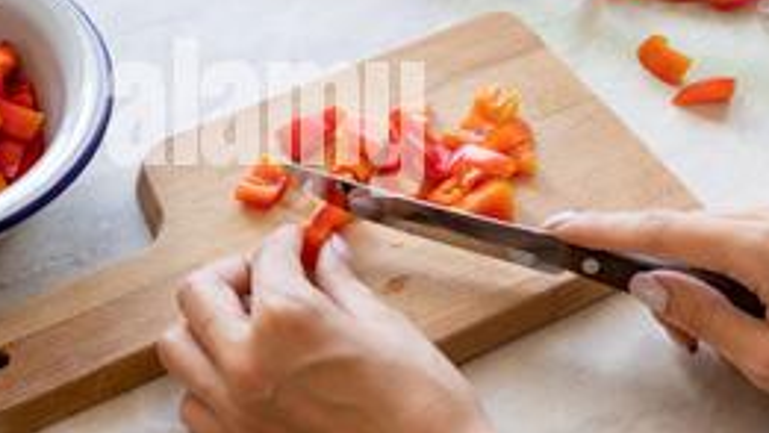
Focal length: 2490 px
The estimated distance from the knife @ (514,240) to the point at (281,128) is 0.135 m.
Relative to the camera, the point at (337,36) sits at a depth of 1.207 m.
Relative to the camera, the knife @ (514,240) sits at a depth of 1.053 m.
